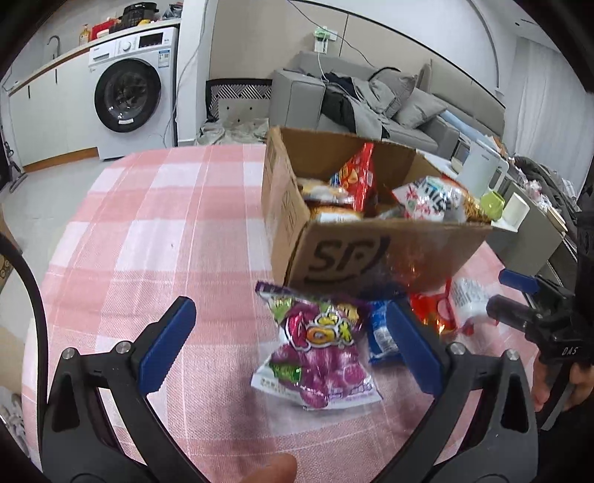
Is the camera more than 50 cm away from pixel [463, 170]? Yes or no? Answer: Yes
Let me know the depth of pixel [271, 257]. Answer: 25.9 cm
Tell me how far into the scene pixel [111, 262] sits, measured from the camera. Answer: 23.0 cm
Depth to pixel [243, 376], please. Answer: 17.4 cm
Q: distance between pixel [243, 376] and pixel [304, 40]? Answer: 231.4 cm
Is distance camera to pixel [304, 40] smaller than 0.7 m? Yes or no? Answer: No
